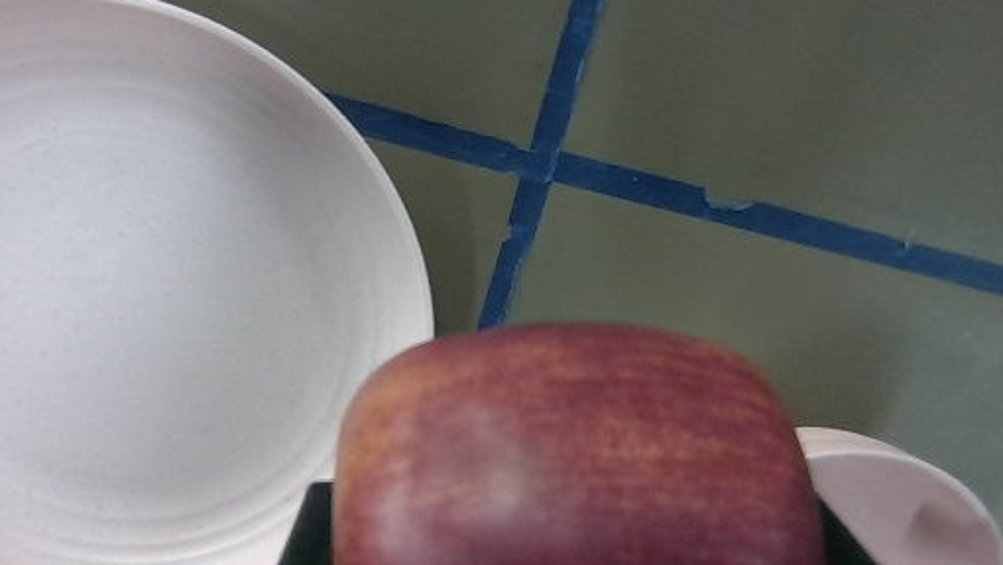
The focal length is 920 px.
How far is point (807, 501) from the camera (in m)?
0.125
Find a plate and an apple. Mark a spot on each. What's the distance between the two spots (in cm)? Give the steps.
Plate: pixel (136, 264), depth ~ 28.1 cm
Apple: pixel (579, 550), depth ~ 11.3 cm
Difference across the image ~ 12.6 cm
Depth difference = 28.1 - 11.3 = 16.8 cm
Straight-line distance = sqrt(difference across the image**2 + depth difference**2) = sqrt(12.6**2 + 16.8**2) = 21.0 cm
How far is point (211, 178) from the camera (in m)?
0.274
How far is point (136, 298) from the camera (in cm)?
28.4
